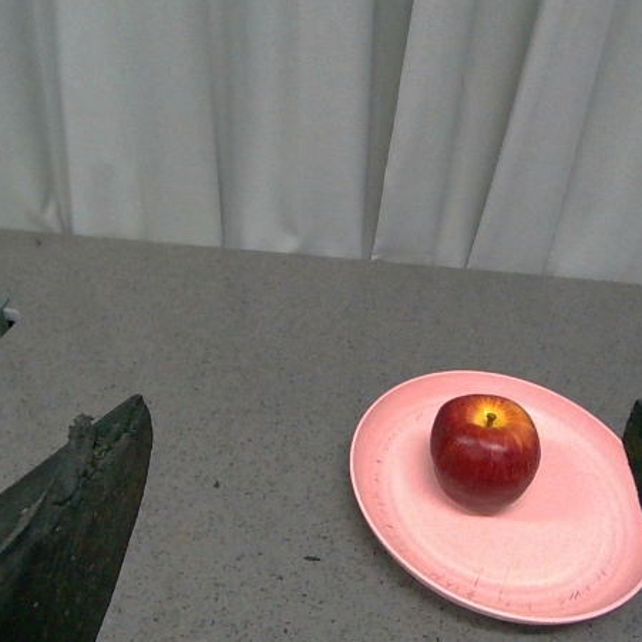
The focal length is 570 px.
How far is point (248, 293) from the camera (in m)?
0.667
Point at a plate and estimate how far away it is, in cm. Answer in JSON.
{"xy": [564, 554], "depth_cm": 39.5}
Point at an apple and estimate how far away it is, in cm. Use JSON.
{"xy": [484, 443], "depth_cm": 38.6}
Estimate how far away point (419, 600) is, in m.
0.364
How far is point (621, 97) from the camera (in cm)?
62.7
